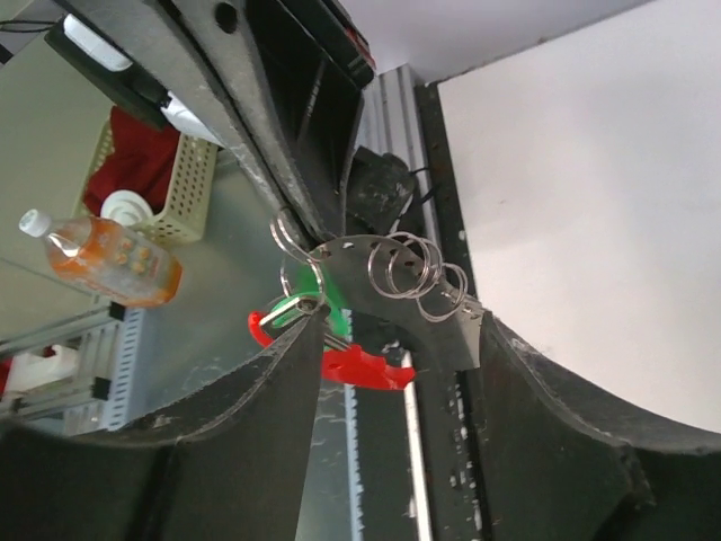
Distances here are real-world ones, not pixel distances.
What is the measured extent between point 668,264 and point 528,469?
0.449 meters

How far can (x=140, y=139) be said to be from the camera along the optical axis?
2.787ft

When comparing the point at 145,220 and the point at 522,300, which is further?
the point at 145,220

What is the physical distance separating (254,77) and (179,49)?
0.026 metres

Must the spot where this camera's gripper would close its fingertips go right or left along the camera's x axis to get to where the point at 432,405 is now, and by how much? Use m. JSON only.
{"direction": "right", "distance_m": 0.062}

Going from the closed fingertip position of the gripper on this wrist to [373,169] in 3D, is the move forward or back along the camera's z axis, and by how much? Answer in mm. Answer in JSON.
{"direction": "forward", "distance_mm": 326}

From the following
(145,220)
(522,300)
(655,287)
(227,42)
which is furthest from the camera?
(145,220)

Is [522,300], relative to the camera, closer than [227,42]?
No

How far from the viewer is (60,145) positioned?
3.706 feet

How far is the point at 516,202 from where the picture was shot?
554 millimetres

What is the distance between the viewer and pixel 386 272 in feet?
0.549

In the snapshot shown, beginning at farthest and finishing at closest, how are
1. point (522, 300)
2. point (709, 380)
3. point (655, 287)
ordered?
point (522, 300), point (655, 287), point (709, 380)

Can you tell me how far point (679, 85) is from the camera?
520 millimetres

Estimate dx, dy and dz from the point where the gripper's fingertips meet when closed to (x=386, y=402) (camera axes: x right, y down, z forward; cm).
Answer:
(1.7, 12.4, 36.8)

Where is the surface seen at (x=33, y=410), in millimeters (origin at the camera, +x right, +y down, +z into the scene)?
(-472, 203, 744)

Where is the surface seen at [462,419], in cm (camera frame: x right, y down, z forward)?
(10.2, 14.8, 47.5)

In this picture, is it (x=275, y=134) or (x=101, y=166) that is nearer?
(x=275, y=134)

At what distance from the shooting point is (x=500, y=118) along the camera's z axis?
0.617 m

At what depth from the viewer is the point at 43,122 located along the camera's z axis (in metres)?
1.106

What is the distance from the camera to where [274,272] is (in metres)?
0.672

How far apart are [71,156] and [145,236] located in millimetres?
537

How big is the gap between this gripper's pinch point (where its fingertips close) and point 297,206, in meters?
0.052

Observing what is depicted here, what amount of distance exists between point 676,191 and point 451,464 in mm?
361

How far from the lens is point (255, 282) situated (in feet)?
2.229

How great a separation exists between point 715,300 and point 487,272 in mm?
221

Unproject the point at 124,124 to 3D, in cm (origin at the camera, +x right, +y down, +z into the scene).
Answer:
(-39.8, -24.8, 86.0)

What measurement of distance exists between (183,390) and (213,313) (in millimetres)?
107
